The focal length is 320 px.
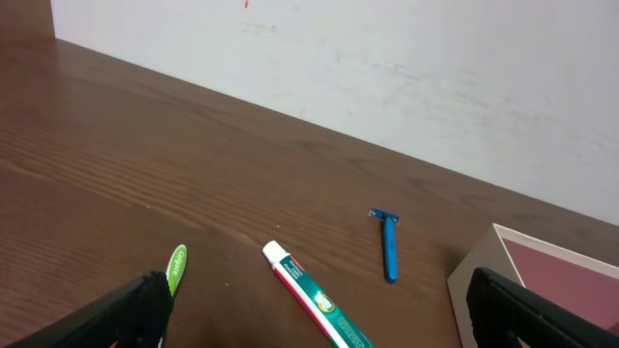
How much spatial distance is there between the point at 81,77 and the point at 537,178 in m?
0.836

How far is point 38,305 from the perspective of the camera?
21.6 cm

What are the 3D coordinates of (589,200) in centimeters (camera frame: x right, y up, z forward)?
(55.5, -5.1, 62.2)

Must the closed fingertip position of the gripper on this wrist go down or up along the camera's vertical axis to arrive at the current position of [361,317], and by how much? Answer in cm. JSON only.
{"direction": "down", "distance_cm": 9.7}

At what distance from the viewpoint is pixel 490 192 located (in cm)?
59.8

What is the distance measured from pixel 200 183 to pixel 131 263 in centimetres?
13.0

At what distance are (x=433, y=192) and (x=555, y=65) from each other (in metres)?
0.287

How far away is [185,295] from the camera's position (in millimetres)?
253

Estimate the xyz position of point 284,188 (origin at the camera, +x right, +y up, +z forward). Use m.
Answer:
(-0.036, -0.017, 0.416)

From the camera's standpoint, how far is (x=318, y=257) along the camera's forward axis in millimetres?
331

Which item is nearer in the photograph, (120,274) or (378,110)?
(120,274)

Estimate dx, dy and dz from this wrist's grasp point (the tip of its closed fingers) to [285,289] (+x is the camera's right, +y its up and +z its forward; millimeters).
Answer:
(-23, -71, 191)

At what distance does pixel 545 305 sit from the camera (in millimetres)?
65

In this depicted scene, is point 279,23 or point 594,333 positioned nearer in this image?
point 594,333

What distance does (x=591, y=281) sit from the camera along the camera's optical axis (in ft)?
1.050

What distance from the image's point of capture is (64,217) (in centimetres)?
28.0

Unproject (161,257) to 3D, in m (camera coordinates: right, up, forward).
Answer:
(-0.133, -0.073, 0.275)

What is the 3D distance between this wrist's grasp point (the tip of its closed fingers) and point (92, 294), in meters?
0.221

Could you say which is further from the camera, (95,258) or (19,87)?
(19,87)

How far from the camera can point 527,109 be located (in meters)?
0.551

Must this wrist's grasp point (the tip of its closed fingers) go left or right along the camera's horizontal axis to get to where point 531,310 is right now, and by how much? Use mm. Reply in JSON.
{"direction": "right", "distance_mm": 47}

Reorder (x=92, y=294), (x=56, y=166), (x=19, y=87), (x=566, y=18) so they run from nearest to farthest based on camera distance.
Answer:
(x=92, y=294), (x=56, y=166), (x=19, y=87), (x=566, y=18)

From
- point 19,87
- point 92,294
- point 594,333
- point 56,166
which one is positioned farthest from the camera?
point 19,87

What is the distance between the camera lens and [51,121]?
386mm

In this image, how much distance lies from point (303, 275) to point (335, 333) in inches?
2.16

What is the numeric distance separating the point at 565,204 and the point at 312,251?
0.595 m

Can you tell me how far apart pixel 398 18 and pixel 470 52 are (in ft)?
0.434
